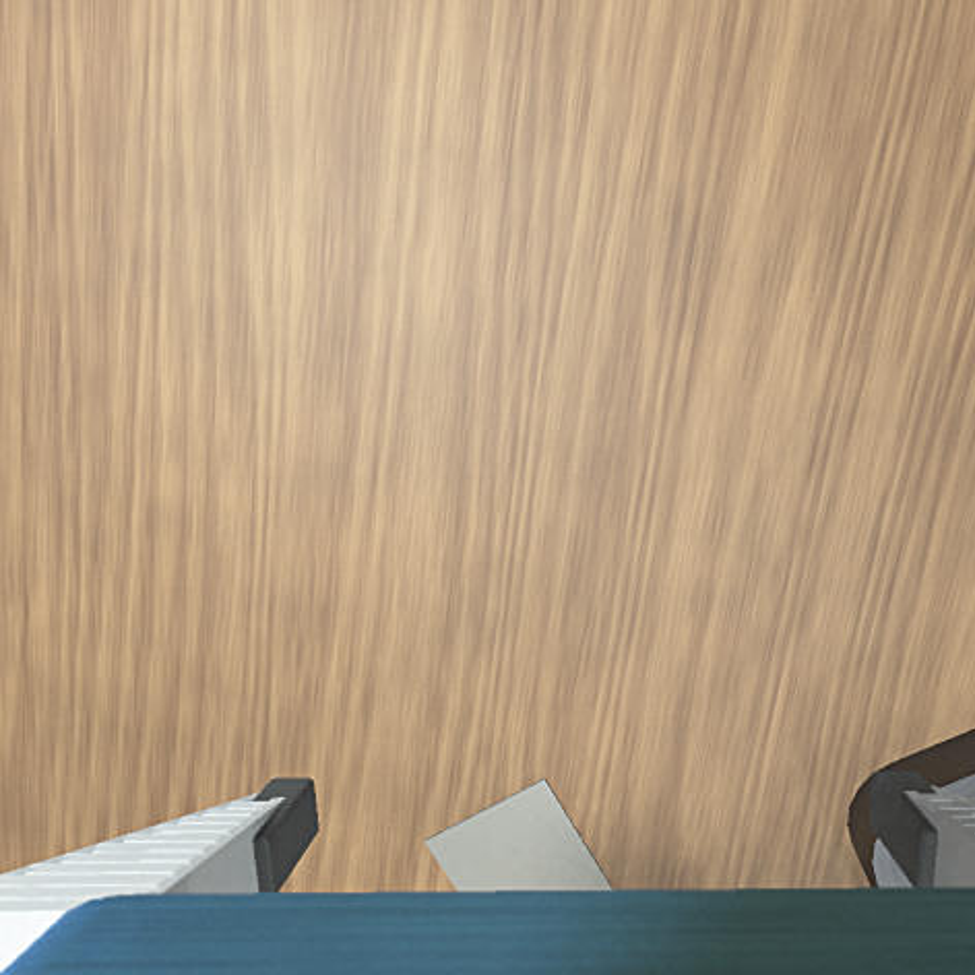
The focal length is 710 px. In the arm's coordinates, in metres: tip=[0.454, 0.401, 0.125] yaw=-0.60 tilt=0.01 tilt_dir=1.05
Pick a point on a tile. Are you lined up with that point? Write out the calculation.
Tile: at (519, 847)
Where the gripper would land: (589, 590)
Gap right in the image ≈ -0.036 m
Gap up in the image ≈ -0.126 m
Image right, in the arm's axes = (cos(yaw), sin(yaw)) = (cos(-0.60), sin(-0.60)) = (0.825, -0.565)
Image up, in the arm's axes = (-sin(yaw), cos(yaw)) = (0.565, 0.825)
Move = gap right * image right + gap up * image up = -0.036 * (0.825, -0.565) + (-0.126) * (0.565, 0.825) = (-0.101, -0.084) m
Goal = tip + move = (0.454, 0.401) + (-0.101, -0.084) = (0.353, 0.317) m
Length of the move = sqrt((-0.101)^2 + (-0.084)^2) = 0.131 m
Lined up (within 0.02 m)? 0.131 >= 0.02, so no
